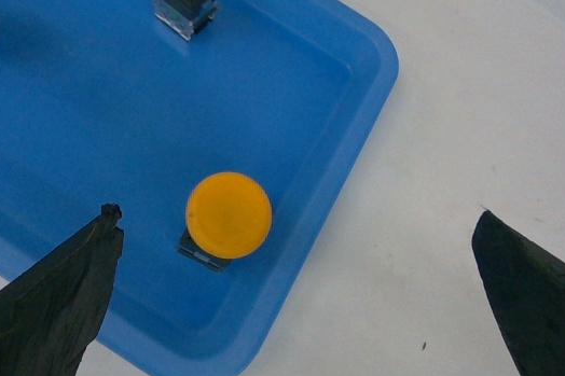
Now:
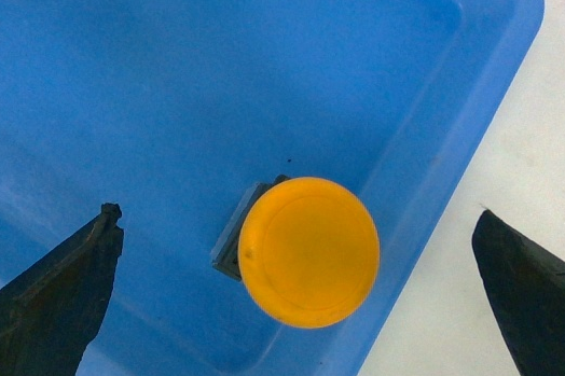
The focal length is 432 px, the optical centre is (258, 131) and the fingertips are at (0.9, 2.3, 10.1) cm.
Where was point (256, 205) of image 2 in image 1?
[195, 189]
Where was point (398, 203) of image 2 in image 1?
[303, 201]
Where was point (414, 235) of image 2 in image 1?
[312, 223]
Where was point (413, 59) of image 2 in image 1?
[318, 106]
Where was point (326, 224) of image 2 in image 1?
[236, 196]
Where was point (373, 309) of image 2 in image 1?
[286, 271]
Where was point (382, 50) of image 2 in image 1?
[295, 100]
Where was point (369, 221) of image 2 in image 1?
[263, 194]
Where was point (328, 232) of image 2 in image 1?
[238, 201]
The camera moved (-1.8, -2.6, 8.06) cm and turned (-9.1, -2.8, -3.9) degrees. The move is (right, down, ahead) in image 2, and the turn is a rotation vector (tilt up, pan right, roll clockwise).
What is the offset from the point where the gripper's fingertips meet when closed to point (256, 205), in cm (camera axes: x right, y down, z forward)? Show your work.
Match in image 1: (195, 189)
Lens distortion: small
Without the rotation = (195, 189) rotated by (9.1, 2.8, 3.9) degrees = (215, 116)
Shift in y = 116 - 205 = -89 px
Pixels from centre = 116 - 131 = -15 px
Depth = (focal length * move down - pixels from centre * move ahead) / shift = (432 * (-2.6) - (-15) * 8.06) / (-89) = (-1123.2 - (-120.9)) / (-89) = -1002.3 / (-89) = 11.3 cm
Right of the camera = (x - centre x) * depth / focal length = (256 - 258) * 11.3 / 432 = -0.1 cm
Down from the camera = (y - centre y) * depth / focal length = (205 - 131) * 11.3 / 432 = 1.9 cm
From the fingertips = (right, down, depth) - fingertips = (-0.1, 1.9, 11.3) - (0.9, 2.3, 10.1) = (-1.0, -0.4, 1.2) cm
Between the fingers? maybe
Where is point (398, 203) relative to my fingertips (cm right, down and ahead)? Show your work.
Match in image 1: (303, 201)
Lens distortion: small
Without the rotation = (303, 201) rotated by (9.1, 2.8, 3.9) degrees = (321, 136)
Shift in x = 321 - 398 = -77 px
Pixels from centre = 321 - 258 = 63 px
Depth = (focal length * move right - pixels from centre * move ahead) / shift = (432 * (-1.8) - 63 * 8.06) / (-77) = (-777.6 - 507.78) / (-77) = -1285.38 / (-77) = 16.7 cm
Right of the camera = (x - centre x) * depth / focal length = (398 - 258) * 16.7 / 432 = 5.4 cm
Down from the camera = (y - centre y) * depth / focal length = (203 - 131) * 16.7 / 432 = 2.8 cm
From the fingertips = (right, down, depth) - fingertips = (5.4, 2.8, 16.7) - (0.9, 2.3, 10.1) = (4.5, 0.5, 6.6) cm
Between the fingers? no
